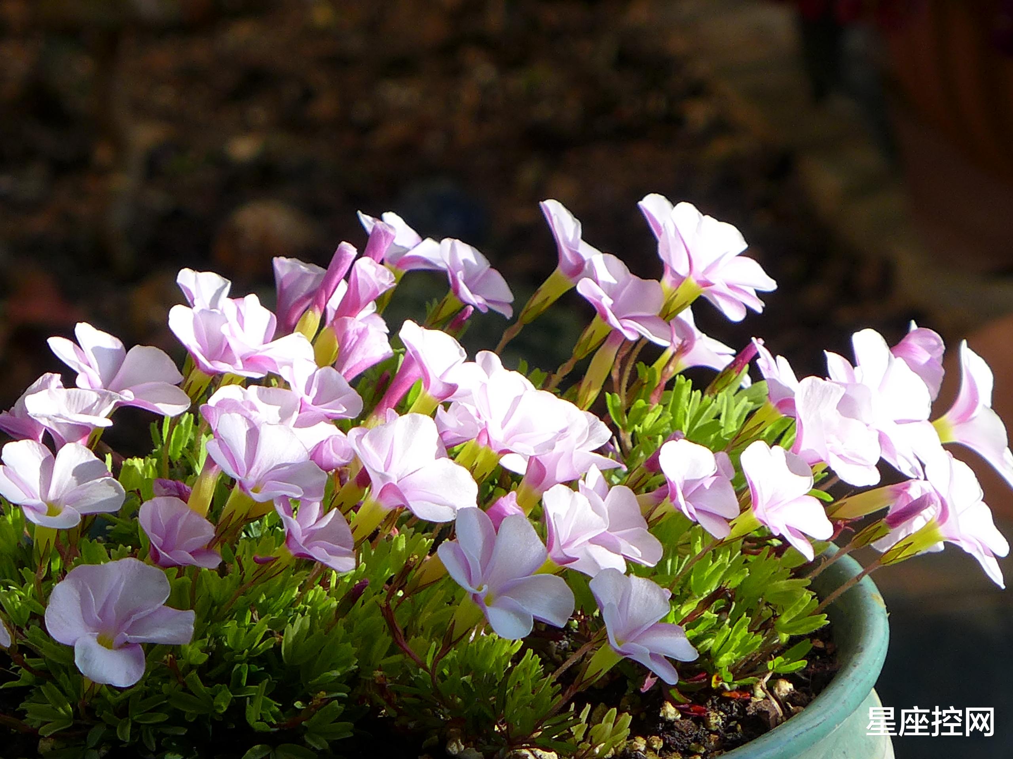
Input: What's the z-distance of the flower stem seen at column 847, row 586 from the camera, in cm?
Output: The camera is 45.2 cm from the flower stem seen at column 847, row 586.
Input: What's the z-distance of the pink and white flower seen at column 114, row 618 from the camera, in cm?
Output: The camera is 39.9 cm from the pink and white flower seen at column 114, row 618.
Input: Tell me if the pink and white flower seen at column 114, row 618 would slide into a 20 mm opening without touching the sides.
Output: no
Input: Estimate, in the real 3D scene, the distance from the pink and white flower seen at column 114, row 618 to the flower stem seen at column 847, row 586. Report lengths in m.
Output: It's about 0.177 m.
